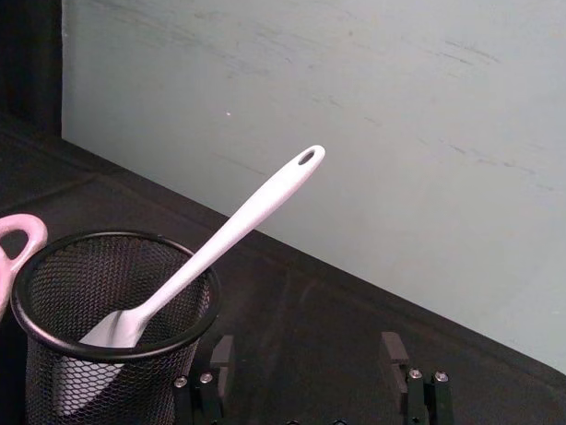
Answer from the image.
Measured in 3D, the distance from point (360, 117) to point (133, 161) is 52.2 centimetres.
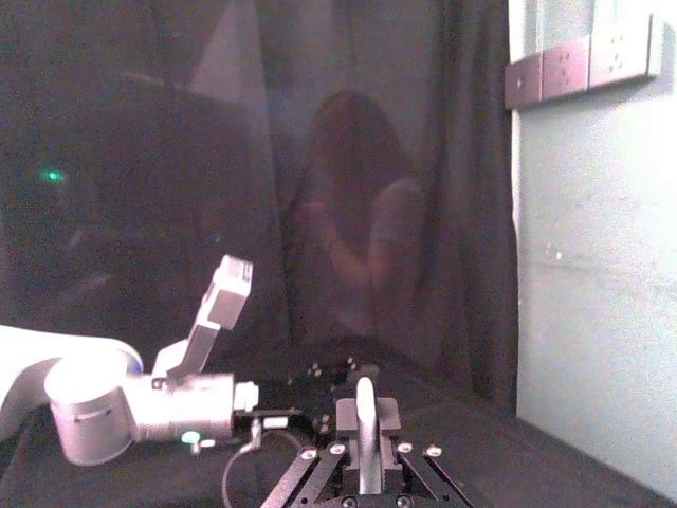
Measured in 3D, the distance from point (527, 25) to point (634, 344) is 61.7 centimetres.
